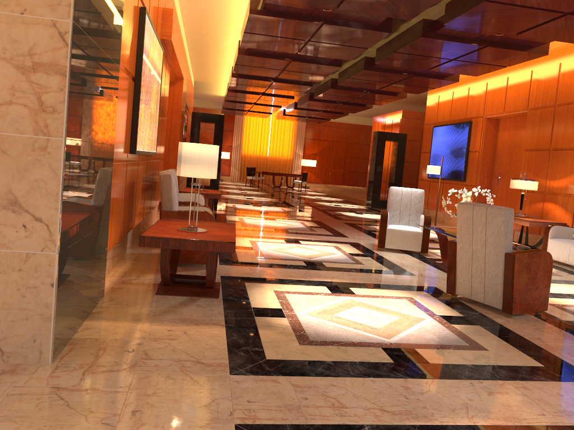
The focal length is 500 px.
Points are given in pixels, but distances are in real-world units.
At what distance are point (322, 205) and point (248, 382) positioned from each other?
12676mm

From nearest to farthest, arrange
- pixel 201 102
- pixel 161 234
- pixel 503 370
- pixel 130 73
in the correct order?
pixel 503 370 → pixel 161 234 → pixel 130 73 → pixel 201 102

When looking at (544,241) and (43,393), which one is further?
(544,241)

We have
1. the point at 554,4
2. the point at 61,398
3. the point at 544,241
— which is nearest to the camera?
the point at 61,398

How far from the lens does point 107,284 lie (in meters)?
4.26

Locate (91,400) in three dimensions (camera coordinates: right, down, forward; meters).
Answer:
(-0.90, 0.95, 2.29)

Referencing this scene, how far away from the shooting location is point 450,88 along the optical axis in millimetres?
13152

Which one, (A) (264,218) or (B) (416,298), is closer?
(B) (416,298)

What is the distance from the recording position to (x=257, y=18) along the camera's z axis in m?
7.36

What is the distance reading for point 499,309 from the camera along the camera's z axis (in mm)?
4618

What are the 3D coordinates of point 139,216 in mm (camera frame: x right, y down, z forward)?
(-1813, 268, 6097)

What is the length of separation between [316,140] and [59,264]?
25.2 m

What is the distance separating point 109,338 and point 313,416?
56.3 inches

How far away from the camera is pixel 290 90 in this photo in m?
14.2

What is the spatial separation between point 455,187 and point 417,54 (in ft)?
15.8

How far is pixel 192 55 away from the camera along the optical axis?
14.9 meters

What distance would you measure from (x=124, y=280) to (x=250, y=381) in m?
2.23

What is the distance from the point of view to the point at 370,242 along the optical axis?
828 cm

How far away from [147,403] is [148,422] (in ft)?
0.54

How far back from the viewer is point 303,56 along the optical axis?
1007 centimetres

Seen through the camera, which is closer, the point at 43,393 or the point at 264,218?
the point at 43,393

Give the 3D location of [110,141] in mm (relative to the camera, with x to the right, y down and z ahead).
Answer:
(-1314, -401, 3702)

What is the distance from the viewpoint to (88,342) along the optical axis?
2963mm
